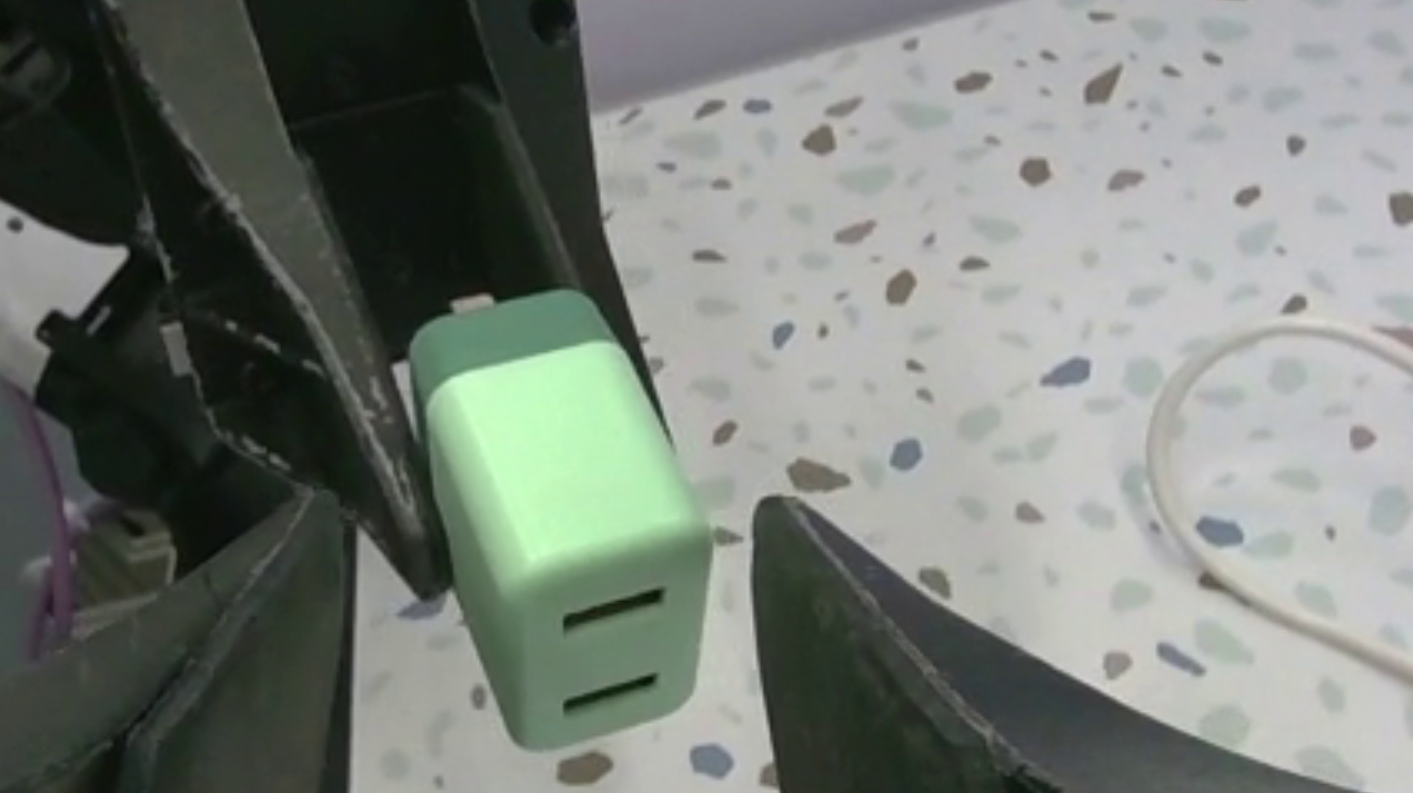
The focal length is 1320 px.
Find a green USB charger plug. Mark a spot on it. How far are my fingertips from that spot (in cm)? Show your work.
Where the fingertips would meet: at (543, 528), depth ≈ 14.9 cm
Green USB charger plug: at (571, 514), depth ≈ 14.4 cm
Forward = object depth - fingertip depth = 14.4 - 14.9 = -0.5 cm
Right of the fingertips ≈ 0.3 cm
Down from the fingertips ≈ -0.2 cm
Distance = √(forward² + right² + down²) = √((-0.5)² + 0.3² + (-0.2)²) = 0.6 cm
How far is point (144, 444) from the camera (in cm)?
46.8
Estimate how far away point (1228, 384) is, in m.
0.497
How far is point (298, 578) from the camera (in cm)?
12.2
